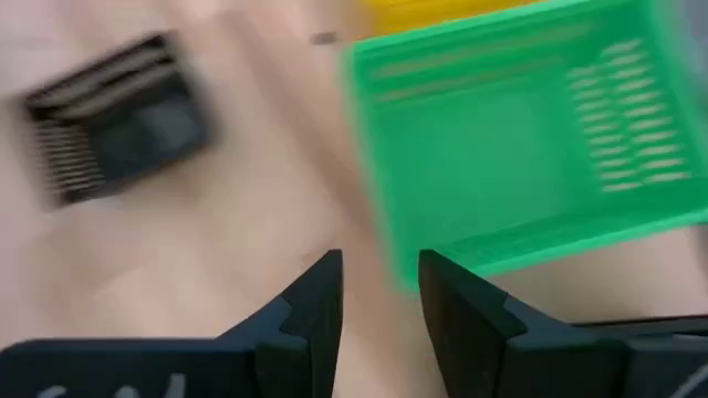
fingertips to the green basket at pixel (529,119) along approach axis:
14.9 centimetres.
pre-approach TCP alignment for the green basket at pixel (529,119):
10.9 centimetres to the right, 2.3 centimetres up.
